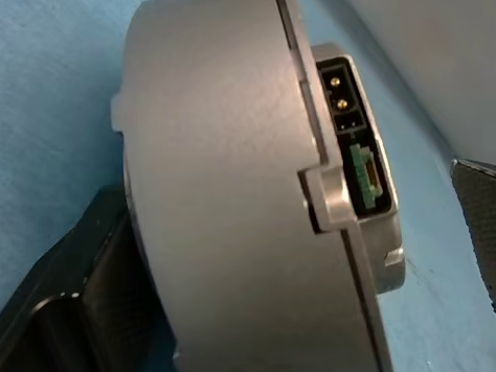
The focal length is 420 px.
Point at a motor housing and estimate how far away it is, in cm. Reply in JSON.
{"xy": [220, 199], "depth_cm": 6.5}
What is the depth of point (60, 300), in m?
0.06
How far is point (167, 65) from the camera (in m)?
0.07
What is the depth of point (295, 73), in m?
0.07
